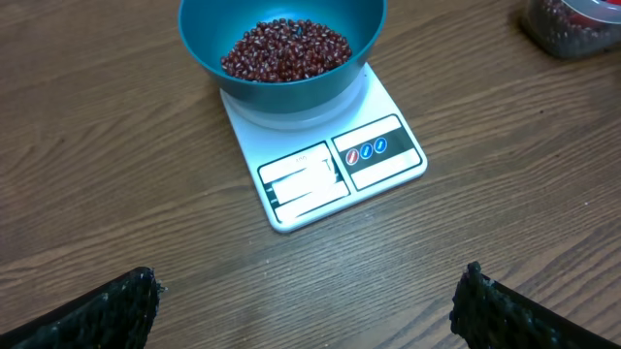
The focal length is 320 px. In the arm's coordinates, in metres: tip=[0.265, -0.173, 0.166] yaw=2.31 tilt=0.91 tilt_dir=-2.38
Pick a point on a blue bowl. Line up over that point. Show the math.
Blue bowl: pixel (214, 19)
Going straight down, the gripper lands at: (316, 313)
Offset right in the picture ≈ -0.093 m
Offset up in the picture ≈ 0.243 m
Picture right, in the arm's axes = (cos(yaw), sin(yaw)) = (cos(2.31), sin(2.31)) = (-0.674, 0.739)
Picture up, in the arm's axes = (-sin(yaw), cos(yaw)) = (-0.739, -0.674)
Move = offset right × picture right + offset up × picture up = -0.093 × (-0.674, 0.739) + 0.243 × (-0.739, -0.674) = (-0.117, -0.233) m
New position = tip + move = (0.265, -0.173) + (-0.117, -0.233) = (0.148, -0.406) m
Distance to move = √((-0.117)² + (-0.233)²) = 0.261 m
Lined up to begin with (within 0.02 m)? 0.261 ≥ 0.02, so no
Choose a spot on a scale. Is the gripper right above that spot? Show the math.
Scale: pixel (333, 153)
Going straight down, the gripper lands at: (316, 313)
Offset right in the picture ≈ 0.016 m
Offset up in the picture ≈ 0.133 m
Picture right, in the arm's axes = (cos(yaw), sin(yaw)) = (cos(2.31), sin(2.31)) = (-0.674, 0.739)
Picture up, in the arm's axes = (-sin(yaw), cos(yaw)) = (-0.739, -0.674)
Move = offset right × picture right + offset up × picture up = 0.016 × (-0.674, 0.739) + 0.133 × (-0.739, -0.674) = (-0.109, -0.078) m
New position = tip + move = (0.265, -0.173) + (-0.109, -0.078) = (0.156, -0.251) m
Distance to move = √((-0.109)² + (-0.078)²) = 0.134 m
Lined up (within 0.02 m)? 0.134 ≥ 0.02, so no
